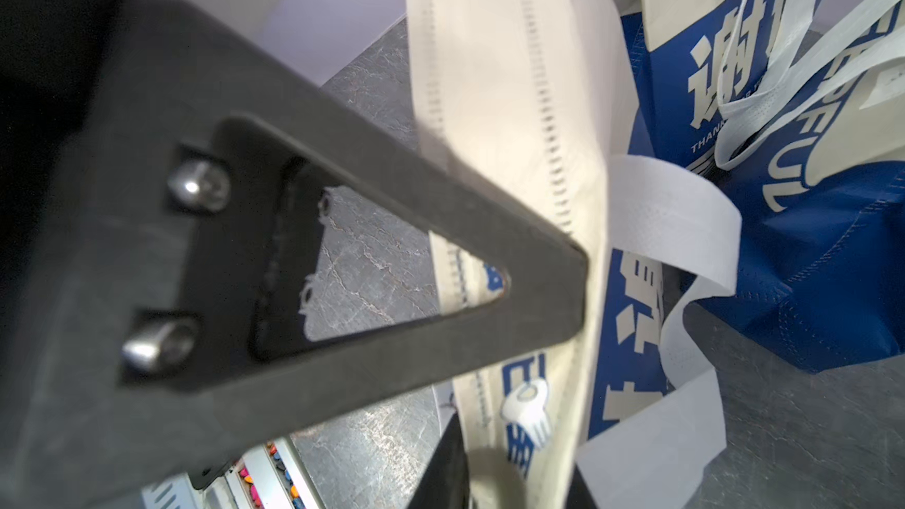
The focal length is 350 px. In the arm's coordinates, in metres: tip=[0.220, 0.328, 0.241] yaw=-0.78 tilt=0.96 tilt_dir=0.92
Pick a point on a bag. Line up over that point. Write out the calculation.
Bag: at (860, 180)
Going straight down, the gripper lands at: (500, 434)
Offset right in the image ≈ 0.171 m
Offset up in the image ≈ 0.106 m
Image right, in the arm's axes = (cos(yaw), sin(yaw)) = (cos(-0.78), sin(-0.78)) = (0.711, -0.703)
Image up, in the arm's axes = (-sin(yaw), cos(yaw)) = (0.703, 0.711)
Move = offset right × image right + offset up × image up = 0.171 × (0.711, -0.703) + 0.106 × (0.703, 0.711) = (0.196, -0.045) m
New position = tip + move = (0.220, 0.328) + (0.196, -0.045) = (0.416, 0.283) m
Distance to move = √(0.196² + (-0.045)²) = 0.201 m
Lined up already (within 0.02 m)? 0.201 ≥ 0.02, so no
